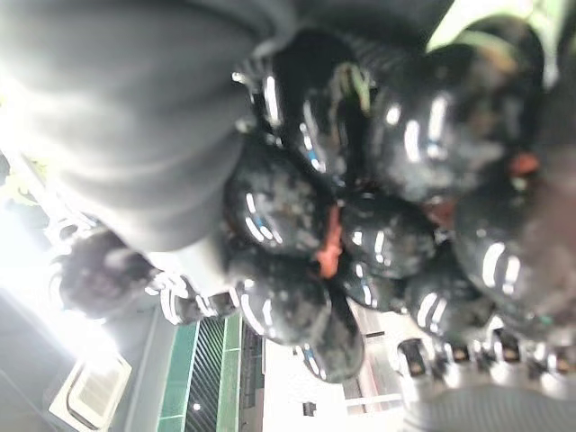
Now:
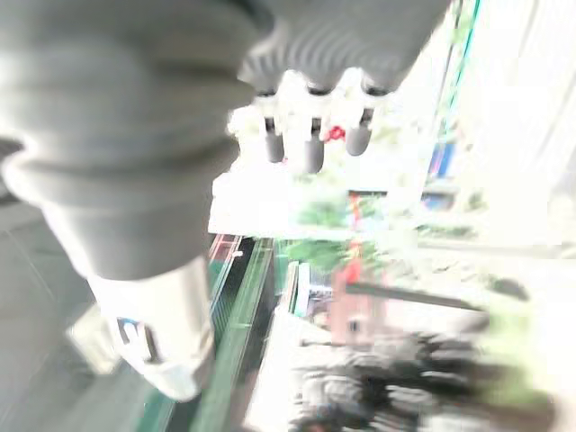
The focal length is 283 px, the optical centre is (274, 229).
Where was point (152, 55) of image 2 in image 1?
moved
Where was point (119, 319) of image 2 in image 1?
on the gripper
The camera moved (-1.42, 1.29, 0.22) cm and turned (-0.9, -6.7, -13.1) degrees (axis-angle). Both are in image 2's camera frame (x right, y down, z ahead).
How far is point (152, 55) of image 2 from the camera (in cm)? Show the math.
Match in image 1: it moved, so can't triangulate
Estimated depth: about 4.2 cm
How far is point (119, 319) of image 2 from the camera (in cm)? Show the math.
Match in image 1: it moves with the camera, so can't triangulate
Estimated depth: about 7.3 cm
